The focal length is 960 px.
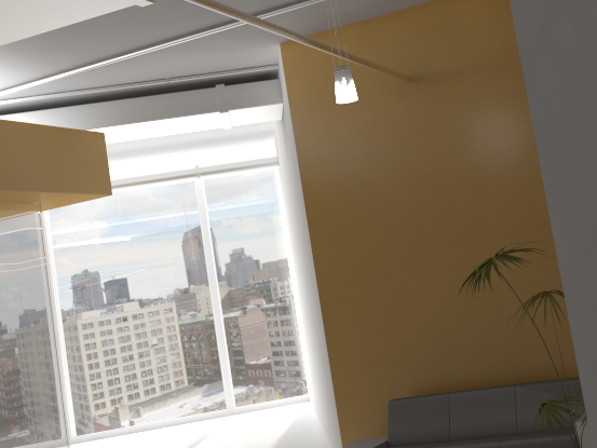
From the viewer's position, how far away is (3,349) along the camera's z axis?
380 inches

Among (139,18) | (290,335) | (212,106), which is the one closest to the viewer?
(139,18)

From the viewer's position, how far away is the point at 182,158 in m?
16.3

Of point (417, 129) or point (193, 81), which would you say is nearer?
point (417, 129)

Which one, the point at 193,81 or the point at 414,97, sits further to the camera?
the point at 193,81

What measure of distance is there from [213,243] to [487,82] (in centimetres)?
969

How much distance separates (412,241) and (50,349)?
154 inches

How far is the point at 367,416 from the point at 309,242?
6.16 feet

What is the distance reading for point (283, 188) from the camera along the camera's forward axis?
15043 mm

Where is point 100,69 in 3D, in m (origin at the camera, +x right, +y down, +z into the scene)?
(-2.04, -1.60, 10.08)

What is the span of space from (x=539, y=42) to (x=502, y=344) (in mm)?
7544

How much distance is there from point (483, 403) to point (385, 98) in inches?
122

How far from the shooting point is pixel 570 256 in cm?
170

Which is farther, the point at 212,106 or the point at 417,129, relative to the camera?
the point at 212,106

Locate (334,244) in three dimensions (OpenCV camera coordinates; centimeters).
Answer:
(36, 21, 975)

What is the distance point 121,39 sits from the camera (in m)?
9.12

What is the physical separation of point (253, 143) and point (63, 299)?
187 inches

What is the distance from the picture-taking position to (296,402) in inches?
696

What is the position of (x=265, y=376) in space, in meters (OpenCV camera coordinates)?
(-0.59, 2.76, 17.73)

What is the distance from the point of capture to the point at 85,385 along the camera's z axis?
693 inches

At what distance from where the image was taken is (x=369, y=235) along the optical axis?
9.57 m

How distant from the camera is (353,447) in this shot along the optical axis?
8886mm

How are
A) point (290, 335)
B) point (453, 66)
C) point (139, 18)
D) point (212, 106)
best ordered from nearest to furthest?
point (139, 18)
point (453, 66)
point (212, 106)
point (290, 335)
